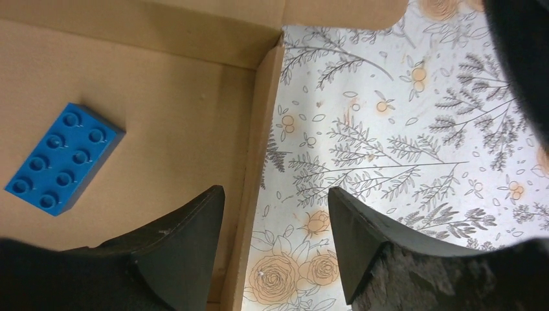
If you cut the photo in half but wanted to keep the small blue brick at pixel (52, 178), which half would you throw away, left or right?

Right.

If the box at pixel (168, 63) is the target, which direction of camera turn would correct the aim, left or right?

Left.

